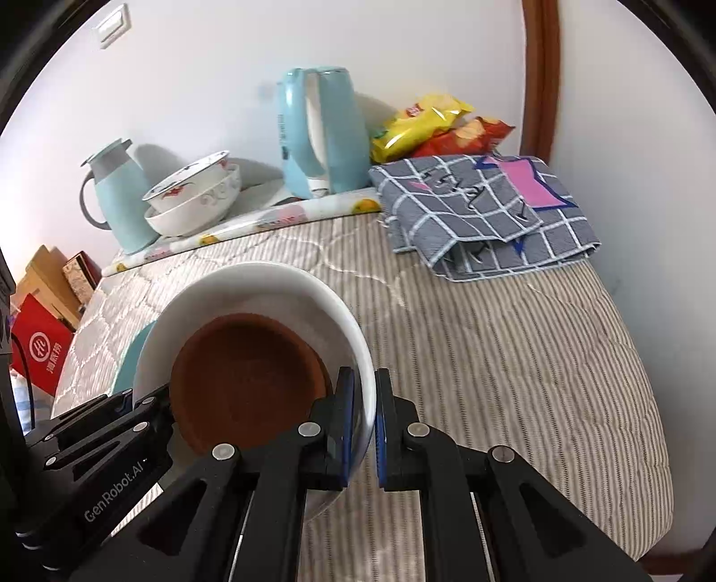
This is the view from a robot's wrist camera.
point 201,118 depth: 15 inches
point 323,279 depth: 12 inches
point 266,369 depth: 5 inches
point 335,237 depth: 14 inches
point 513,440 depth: 7 inches
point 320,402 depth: 4 inches
